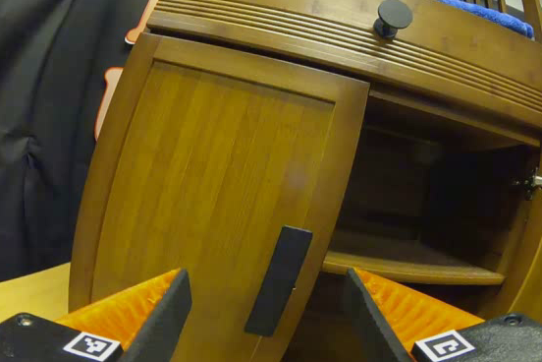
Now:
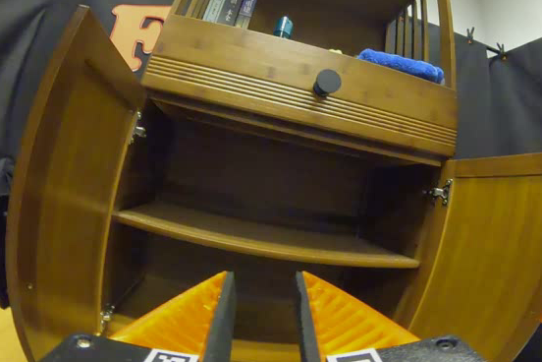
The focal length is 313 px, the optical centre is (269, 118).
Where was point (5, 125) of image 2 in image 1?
[28, 102]
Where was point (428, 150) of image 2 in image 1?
[526, 121]
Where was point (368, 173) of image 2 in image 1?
[437, 164]
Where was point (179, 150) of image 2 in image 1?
hidden
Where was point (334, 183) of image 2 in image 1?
[396, 175]
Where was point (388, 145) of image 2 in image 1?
[477, 111]
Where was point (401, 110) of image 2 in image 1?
[490, 65]
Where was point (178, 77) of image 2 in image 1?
[194, 13]
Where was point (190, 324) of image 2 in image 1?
on the gripper
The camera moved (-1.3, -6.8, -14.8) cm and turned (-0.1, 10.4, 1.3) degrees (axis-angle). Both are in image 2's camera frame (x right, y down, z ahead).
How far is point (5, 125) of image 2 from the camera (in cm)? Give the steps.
In image 1: (28, 102)
Lens distortion: too large to triangulate
Estimated depth ~ 80.6 cm
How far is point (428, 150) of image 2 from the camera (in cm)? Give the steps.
In image 1: (526, 121)
Lens distortion: too large to triangulate
Estimated depth ~ 51.0 cm
